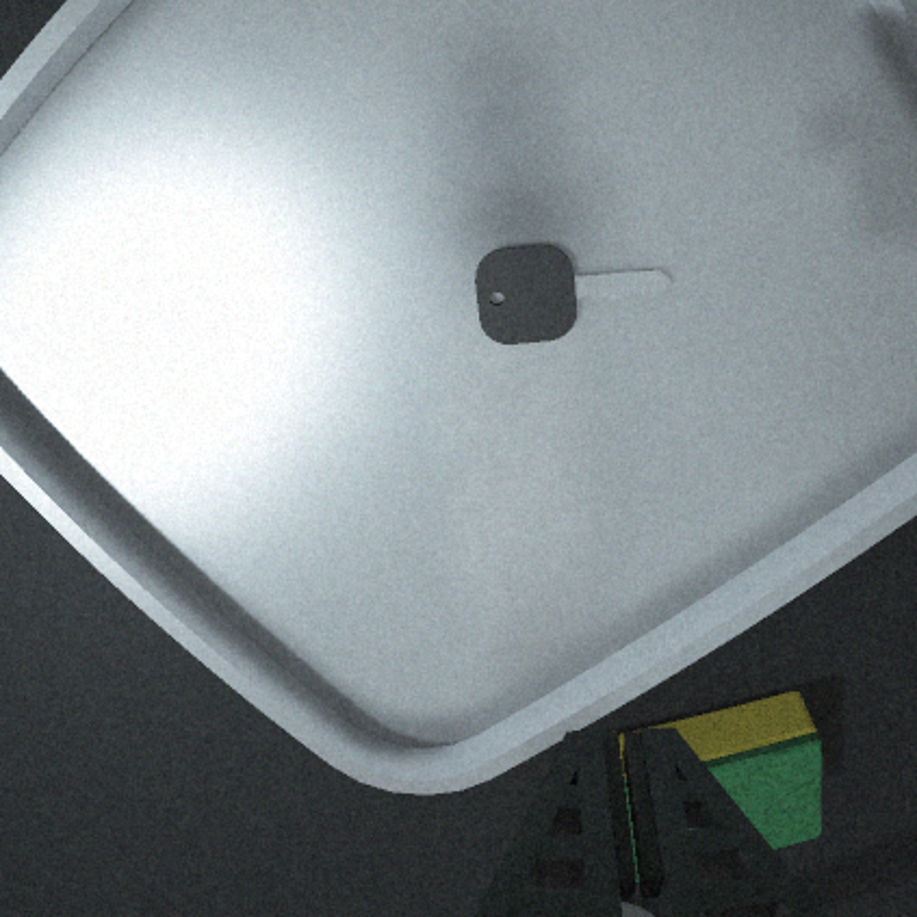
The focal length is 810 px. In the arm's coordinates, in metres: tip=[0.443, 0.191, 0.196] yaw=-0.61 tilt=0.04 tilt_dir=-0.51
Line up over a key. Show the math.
Key: at (547, 291)
Spot straight below the gripper: (544, 340)
Error right in the image ≈ 0.001 m
Error up in the image ≈ 0.016 m
Image right, in the arm's axes = (cos(yaw), sin(yaw)) = (cos(-0.61), sin(-0.61)) = (0.820, -0.573)
Image up, in the arm's axes = (-sin(yaw), cos(yaw)) = (0.573, 0.820)
Move = error right × image right + error up × image up = 0.001 × (0.820, -0.573) + 0.016 × (0.573, 0.820) = (0.010, 0.013) m
Goal = tip + move = (0.443, 0.191) + (0.010, 0.013) = (0.453, 0.204) m
Length of the move = √(0.010² + 0.013²) = 0.016 m
Lined up to begin with (within 0.02 m)? 0.016 < 0.02, so yes
